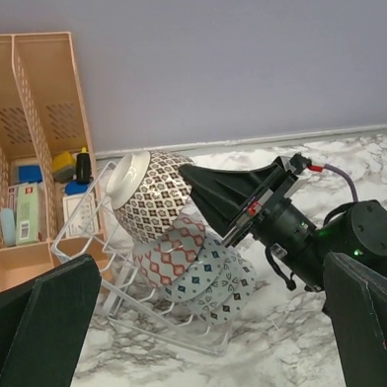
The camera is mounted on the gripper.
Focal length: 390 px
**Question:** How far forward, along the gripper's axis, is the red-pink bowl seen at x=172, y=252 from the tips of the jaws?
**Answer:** 19.4 cm.

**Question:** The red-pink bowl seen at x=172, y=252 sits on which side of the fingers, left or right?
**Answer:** Left, no doubt.

